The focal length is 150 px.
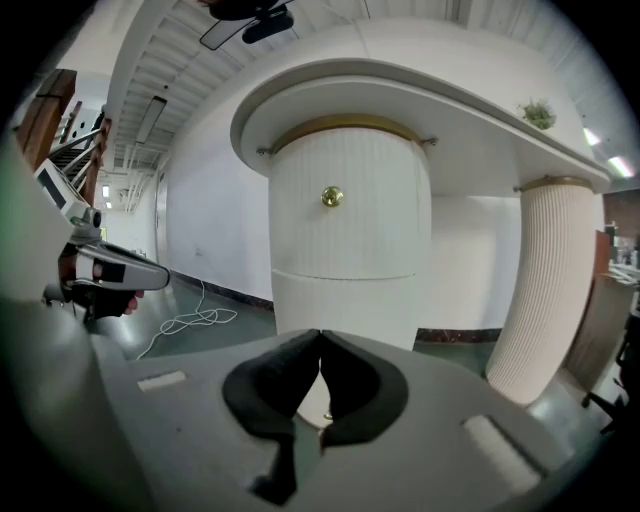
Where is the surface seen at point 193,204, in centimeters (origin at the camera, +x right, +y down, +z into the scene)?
(-139.5, -57.8, 133.8)

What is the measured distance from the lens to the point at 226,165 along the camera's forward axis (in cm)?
106.4

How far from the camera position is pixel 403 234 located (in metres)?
0.202

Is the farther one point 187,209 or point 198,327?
point 187,209

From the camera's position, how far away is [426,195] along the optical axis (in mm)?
221

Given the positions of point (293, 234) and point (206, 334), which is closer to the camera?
point (293, 234)

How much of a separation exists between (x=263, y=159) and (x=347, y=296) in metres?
0.363

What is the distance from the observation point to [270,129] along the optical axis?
0.213 metres

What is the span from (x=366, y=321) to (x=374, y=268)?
8.2cm

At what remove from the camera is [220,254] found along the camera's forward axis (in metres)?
1.208

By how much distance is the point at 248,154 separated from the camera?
29.0 cm

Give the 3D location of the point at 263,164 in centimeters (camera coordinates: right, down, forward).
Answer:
(-14.9, -24.4, 35.1)

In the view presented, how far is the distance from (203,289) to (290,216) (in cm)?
169.1

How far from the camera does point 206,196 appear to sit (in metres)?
1.217

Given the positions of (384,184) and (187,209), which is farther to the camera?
(187,209)

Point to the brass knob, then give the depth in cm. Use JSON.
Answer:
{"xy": [331, 197], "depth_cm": 18.5}

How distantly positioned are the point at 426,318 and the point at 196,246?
6.794 feet

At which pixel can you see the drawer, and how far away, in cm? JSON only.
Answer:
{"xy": [344, 235], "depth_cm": 19.9}

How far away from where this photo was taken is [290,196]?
0.229 meters
